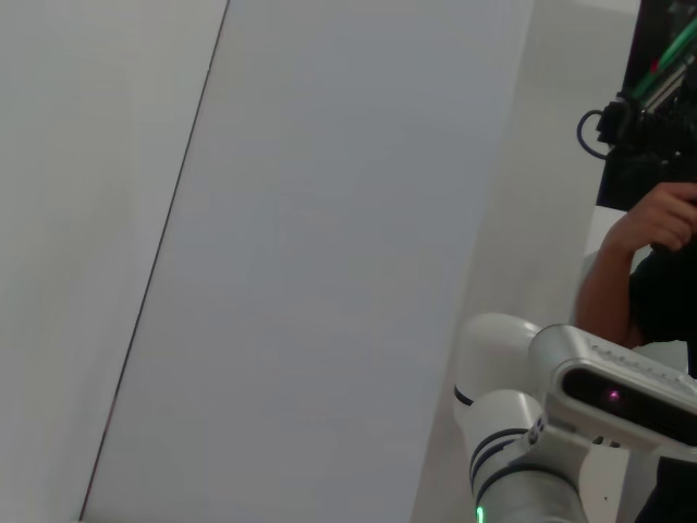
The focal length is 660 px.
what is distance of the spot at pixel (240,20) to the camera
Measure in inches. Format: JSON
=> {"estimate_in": 31.6}
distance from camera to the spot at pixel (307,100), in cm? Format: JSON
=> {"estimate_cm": 79.0}
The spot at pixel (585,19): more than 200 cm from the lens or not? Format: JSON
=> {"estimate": false}
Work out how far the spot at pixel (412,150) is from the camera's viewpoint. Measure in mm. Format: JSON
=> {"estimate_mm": 786}
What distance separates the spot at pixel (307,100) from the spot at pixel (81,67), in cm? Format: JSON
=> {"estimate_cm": 28.1}
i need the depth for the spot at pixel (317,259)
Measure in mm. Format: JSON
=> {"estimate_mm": 782}
